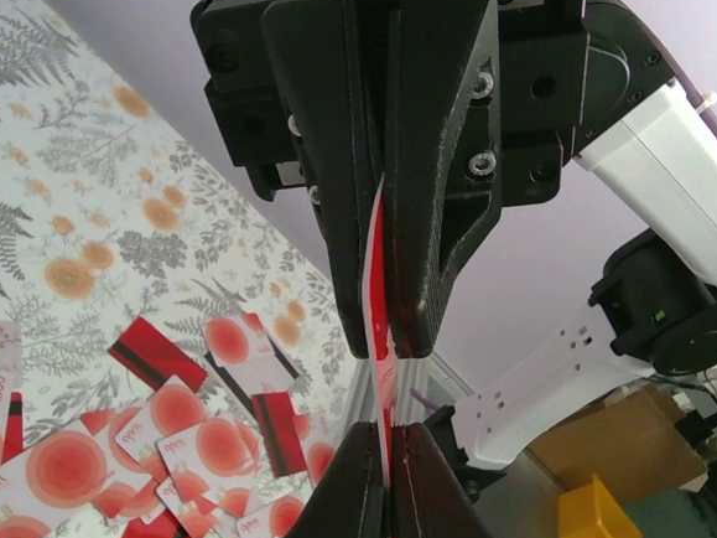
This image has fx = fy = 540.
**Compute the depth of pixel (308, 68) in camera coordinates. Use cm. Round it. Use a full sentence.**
The depth of pixel (308, 68) is 11 cm.

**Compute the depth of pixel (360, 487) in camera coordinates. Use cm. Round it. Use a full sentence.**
The depth of pixel (360, 487) is 7 cm.

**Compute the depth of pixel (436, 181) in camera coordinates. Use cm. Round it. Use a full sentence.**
The depth of pixel (436, 181) is 9 cm.

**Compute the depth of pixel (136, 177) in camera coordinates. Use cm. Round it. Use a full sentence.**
The depth of pixel (136, 177) is 60 cm.

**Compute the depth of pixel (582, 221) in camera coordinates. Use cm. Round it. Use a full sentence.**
The depth of pixel (582, 221) is 73 cm.

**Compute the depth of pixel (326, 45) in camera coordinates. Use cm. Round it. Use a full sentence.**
The depth of pixel (326, 45) is 11 cm.

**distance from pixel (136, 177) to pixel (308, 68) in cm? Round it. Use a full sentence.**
The actual distance between pixel (136, 177) and pixel (308, 68) is close to 55 cm.

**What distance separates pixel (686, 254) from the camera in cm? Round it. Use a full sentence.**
Measured from the camera, pixel (686, 254) is 31 cm away.

